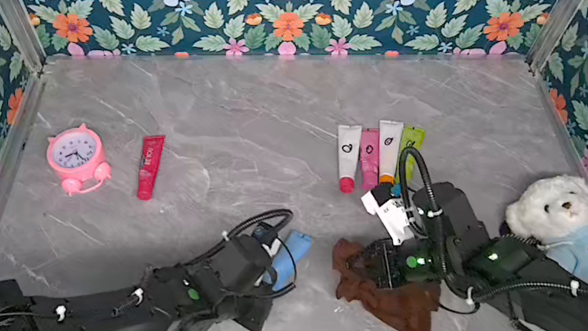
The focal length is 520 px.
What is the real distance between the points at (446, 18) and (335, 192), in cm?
49.0
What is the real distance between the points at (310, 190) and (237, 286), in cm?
36.0
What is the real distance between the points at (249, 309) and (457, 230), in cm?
31.4
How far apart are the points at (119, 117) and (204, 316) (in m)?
0.593
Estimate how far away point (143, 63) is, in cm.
122.8
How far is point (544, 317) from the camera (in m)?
0.555
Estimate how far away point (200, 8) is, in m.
1.153
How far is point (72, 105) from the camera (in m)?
1.154
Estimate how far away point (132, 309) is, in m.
0.551
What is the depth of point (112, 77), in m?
1.194
